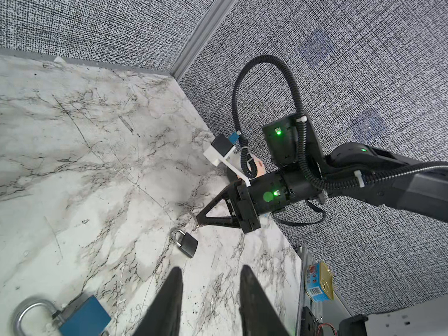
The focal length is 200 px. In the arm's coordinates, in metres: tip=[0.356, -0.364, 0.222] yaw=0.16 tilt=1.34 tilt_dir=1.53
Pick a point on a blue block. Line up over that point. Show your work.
Blue block: at (87, 323)
Where the gripper would land: below the picture
Offset right in the picture ≈ 0.004 m
Offset up in the picture ≈ 0.011 m
Picture right, in the arm's axes = (cos(yaw), sin(yaw)) = (cos(0.16), sin(0.16)) = (0.987, 0.159)
Picture up, in the arm's axes = (-sin(yaw), cos(yaw)) = (-0.159, 0.987)
Move = offset right × picture right + offset up × picture up = 0.004 × (0.987, 0.159) + 0.011 × (-0.159, 0.987) = (0.002, 0.011) m
Target = tip + move = (0.356, -0.364) + (0.002, 0.011) = (0.358, -0.353) m
Length of the move = √(0.002² + 0.011²) = 0.011 m
Lined up before the move (within 0.02 m)? 0.011 < 0.02, so yes
